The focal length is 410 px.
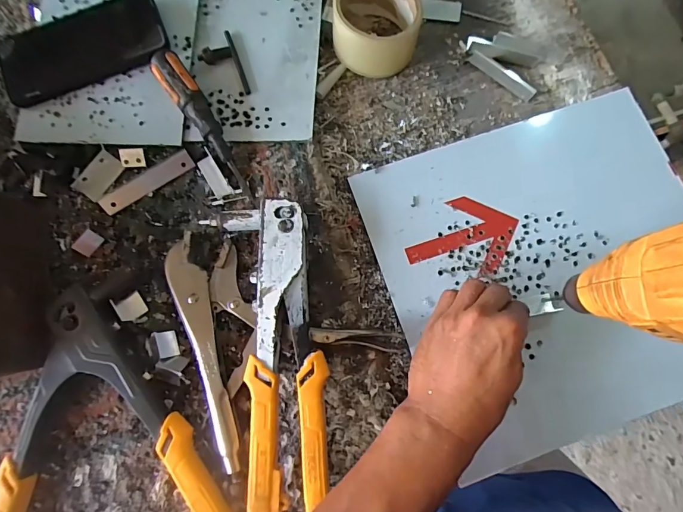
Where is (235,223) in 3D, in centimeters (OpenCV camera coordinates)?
(-9.3, -2.8, 36.1)

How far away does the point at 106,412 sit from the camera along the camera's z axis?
34.8cm

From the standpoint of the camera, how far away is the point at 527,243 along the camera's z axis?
14.79 inches

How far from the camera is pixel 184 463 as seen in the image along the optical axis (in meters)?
0.315

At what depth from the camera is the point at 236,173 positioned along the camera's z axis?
0.389m

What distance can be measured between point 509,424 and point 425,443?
0.120 m

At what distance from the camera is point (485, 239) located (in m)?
0.377

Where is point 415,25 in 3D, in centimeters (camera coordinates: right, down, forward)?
(7.4, -22.8, 40.4)

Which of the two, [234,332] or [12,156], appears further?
[12,156]

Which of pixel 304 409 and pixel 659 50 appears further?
pixel 659 50

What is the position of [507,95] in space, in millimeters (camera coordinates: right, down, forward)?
(172, -165, 421)

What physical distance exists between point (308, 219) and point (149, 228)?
15.2 cm

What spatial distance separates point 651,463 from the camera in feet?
3.746

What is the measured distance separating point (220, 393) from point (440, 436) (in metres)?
0.178

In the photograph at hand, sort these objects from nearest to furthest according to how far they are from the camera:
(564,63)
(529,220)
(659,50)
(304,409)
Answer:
1. (304,409)
2. (529,220)
3. (564,63)
4. (659,50)

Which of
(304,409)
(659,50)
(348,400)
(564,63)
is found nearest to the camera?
(304,409)

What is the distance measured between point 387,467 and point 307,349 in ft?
0.352

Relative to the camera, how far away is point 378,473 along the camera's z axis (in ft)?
0.842

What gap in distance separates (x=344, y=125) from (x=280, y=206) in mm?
126

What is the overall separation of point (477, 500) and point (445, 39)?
504mm

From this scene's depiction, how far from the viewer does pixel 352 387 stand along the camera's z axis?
34.4 cm

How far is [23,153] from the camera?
408mm
